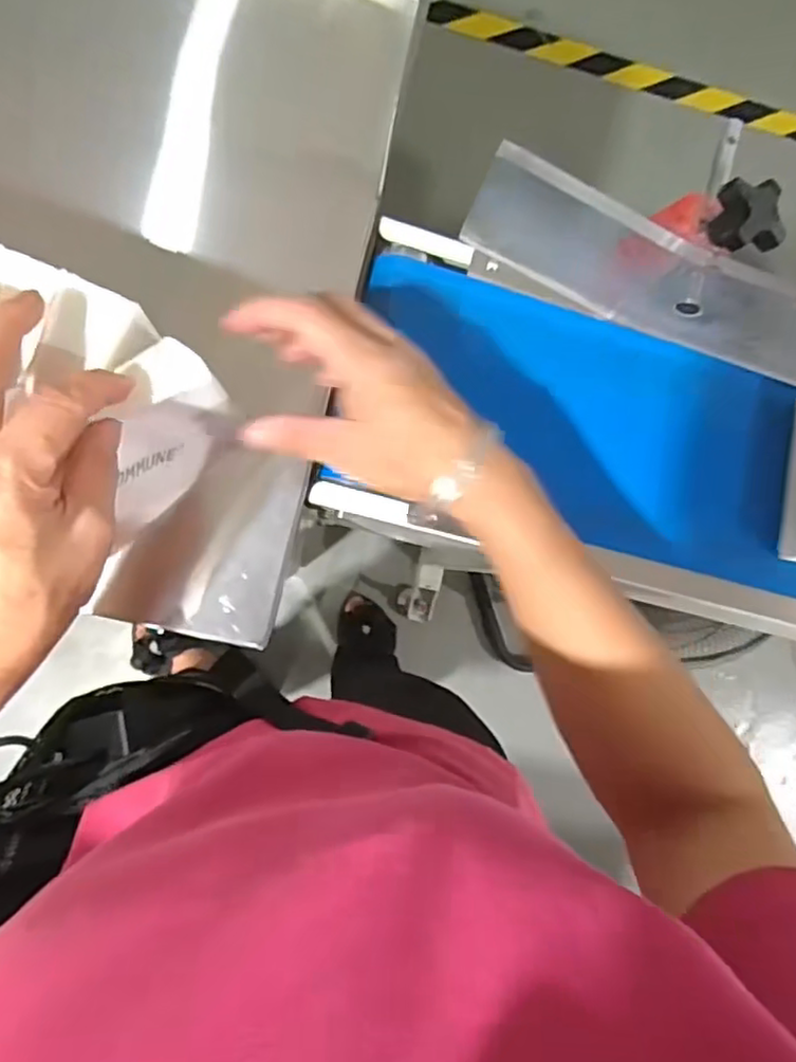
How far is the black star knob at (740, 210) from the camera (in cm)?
41.0
